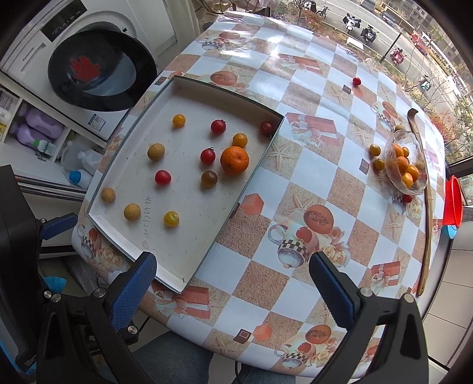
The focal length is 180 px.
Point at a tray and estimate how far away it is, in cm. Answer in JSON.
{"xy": [179, 248], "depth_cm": 25.5}
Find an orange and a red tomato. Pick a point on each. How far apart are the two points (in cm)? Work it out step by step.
Orange: pixel (233, 159), depth ≈ 23.6 cm
Red tomato: pixel (207, 156), depth ≈ 25.0 cm
Gap across the image ≈ 3.8 cm
Depth gap = 25.0 − 23.6 = 1.4 cm
Straight-line distance = √(gap across the image² + depth gap²) = √(3.8² + 1.4²) = 4.0 cm
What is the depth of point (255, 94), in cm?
28.2
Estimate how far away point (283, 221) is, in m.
0.256
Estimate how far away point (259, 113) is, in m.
0.261
